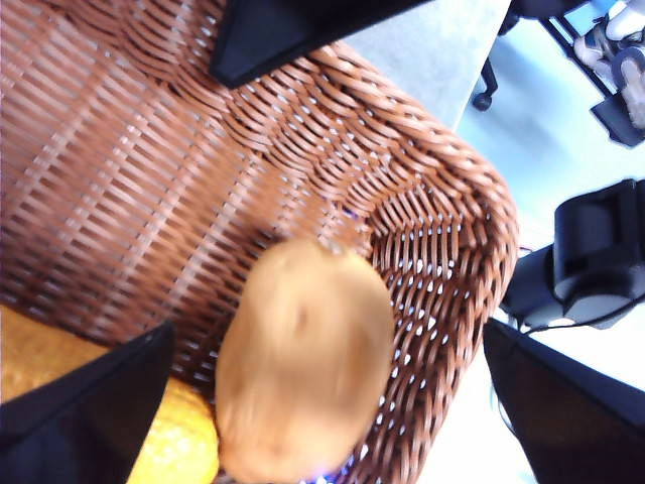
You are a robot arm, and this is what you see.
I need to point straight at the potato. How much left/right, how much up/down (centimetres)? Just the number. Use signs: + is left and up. [1.1, -4.8]
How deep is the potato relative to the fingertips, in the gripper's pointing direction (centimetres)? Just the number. 4.9
